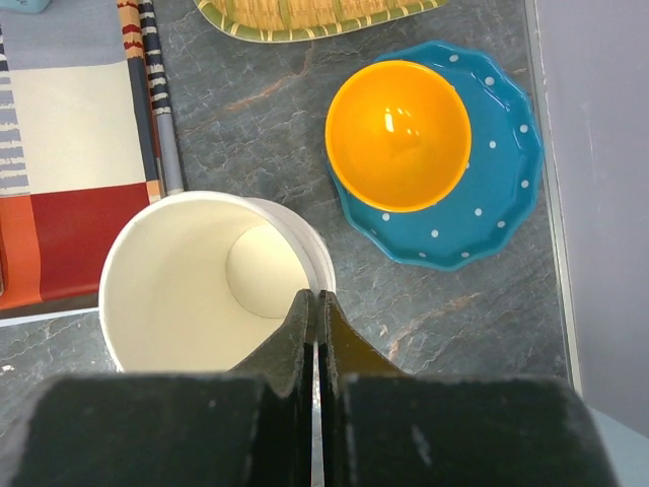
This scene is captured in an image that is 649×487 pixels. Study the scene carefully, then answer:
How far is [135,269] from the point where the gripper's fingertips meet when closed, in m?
0.079

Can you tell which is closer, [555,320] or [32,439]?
[32,439]

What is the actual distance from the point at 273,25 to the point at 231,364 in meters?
0.267

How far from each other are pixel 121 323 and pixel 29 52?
0.276 metres

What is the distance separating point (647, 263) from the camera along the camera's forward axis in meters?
0.345

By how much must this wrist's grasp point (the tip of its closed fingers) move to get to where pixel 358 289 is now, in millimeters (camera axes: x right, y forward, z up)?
(35, 213, -20)

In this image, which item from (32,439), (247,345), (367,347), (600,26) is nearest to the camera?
(32,439)

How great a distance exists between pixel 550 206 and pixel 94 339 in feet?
1.437

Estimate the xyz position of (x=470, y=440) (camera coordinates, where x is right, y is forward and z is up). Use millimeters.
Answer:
(12, 31, -15)

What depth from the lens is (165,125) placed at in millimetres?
323

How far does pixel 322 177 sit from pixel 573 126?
258 millimetres

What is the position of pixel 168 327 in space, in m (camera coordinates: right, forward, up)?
(-0.070, 0.180, -0.038)

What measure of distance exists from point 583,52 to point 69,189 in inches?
18.44

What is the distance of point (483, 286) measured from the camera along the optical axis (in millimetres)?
382

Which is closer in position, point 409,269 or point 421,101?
point 421,101

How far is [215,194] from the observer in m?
0.151

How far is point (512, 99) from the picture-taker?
35.8 cm

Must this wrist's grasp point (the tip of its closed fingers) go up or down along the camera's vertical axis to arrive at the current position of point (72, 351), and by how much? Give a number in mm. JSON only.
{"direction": "down", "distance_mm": 68}

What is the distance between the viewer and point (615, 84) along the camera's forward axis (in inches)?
13.46

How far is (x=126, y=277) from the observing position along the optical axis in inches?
6.39

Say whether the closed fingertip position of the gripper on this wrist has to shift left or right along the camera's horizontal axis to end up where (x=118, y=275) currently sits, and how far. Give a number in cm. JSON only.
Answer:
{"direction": "left", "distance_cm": 8.0}

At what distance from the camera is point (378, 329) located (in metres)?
0.366

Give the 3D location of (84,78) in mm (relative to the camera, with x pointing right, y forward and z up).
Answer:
(-190, 314, 133)

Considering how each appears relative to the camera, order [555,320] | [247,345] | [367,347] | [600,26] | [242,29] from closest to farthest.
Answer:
1. [367,347]
2. [247,345]
3. [242,29]
4. [600,26]
5. [555,320]

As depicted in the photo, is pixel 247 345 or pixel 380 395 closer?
pixel 380 395

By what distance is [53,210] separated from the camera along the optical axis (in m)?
0.315

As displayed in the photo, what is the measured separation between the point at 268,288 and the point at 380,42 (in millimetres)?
263
